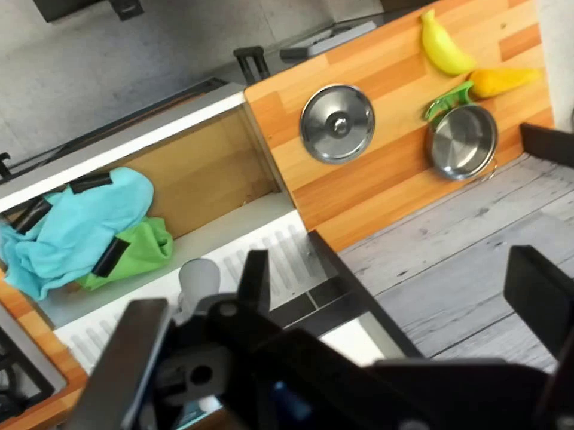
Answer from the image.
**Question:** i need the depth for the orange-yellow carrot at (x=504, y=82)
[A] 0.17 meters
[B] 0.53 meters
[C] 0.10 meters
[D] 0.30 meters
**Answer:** [B] 0.53 meters

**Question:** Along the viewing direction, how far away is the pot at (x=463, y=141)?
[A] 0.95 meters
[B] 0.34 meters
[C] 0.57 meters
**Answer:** [C] 0.57 meters

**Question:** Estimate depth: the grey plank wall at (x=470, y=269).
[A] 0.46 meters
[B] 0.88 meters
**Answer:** [A] 0.46 meters

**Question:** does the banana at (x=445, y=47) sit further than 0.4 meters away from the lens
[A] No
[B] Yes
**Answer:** [B] Yes

